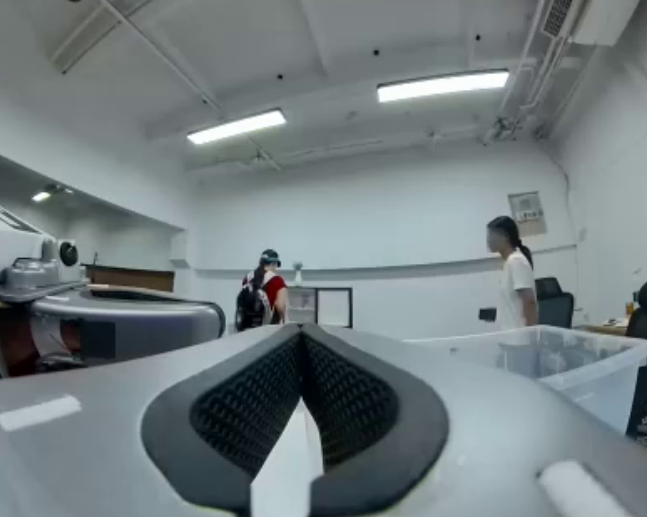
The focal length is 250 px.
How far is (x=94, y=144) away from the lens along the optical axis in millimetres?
2186

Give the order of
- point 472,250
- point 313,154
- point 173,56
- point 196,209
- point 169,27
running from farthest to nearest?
point 196,209, point 313,154, point 472,250, point 173,56, point 169,27

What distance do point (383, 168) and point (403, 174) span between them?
11.30 inches

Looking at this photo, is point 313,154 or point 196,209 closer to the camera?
point 313,154

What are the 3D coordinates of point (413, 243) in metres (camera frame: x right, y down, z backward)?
(1.122, -0.161, -3.099)

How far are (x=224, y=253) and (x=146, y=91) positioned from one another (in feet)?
8.441

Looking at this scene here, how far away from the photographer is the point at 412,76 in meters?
1.994

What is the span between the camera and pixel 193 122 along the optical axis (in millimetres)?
2681

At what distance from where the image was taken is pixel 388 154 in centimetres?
322.4

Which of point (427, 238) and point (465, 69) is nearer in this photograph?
point (465, 69)

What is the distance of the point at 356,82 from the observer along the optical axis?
2092mm

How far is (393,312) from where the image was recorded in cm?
315.2

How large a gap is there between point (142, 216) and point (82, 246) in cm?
413.0

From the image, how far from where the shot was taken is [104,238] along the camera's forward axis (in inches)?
187.73

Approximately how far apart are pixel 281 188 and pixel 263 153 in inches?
25.81

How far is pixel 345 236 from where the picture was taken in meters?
3.327

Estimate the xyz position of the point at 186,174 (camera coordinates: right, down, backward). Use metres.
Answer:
(-2.326, -1.339, -3.727)

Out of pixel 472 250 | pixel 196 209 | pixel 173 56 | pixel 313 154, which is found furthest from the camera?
pixel 196 209

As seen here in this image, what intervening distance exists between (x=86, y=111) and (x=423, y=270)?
4669 millimetres

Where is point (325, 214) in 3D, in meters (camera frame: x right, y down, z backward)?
(0.026, -0.585, -3.412)

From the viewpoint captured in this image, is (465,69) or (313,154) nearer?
(465,69)

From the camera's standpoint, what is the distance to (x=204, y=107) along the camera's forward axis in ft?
8.502

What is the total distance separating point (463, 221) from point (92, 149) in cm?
472.9
